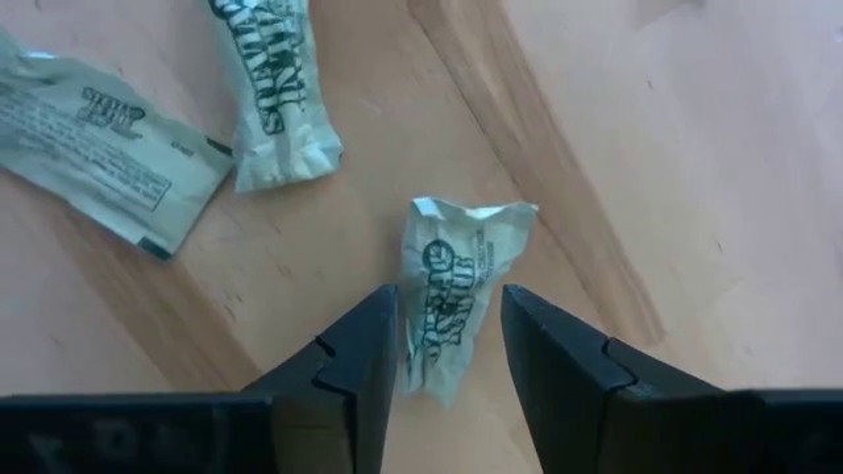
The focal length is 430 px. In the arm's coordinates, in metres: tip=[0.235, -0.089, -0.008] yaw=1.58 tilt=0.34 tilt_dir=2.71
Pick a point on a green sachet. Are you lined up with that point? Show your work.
Green sachet: pixel (457, 306)
Spot straight below the gripper: (461, 308)
Error right in the image ≈ -0.001 m
Error up in the image ≈ 0.000 m
Image right, in the arm's axes = (cos(yaw), sin(yaw)) = (cos(1.58), sin(1.58)) = (-0.009, 1.000)
Image up, in the arm's axes = (-sin(yaw), cos(yaw)) = (-1.000, -0.009)
Move = error right × image right + error up × image up = -0.001 × (-0.009, 1.000) + 0.000 × (-1.000, -0.009) = (0.000, -0.001) m
Target = tip + move = (0.235, -0.089) + (0.000, -0.001) = (0.235, -0.090) m
Length of the move = √(0.000² + (-0.001)²) = 0.001 m
Lined up (within 0.02 m)? 0.001 < 0.02, so yes
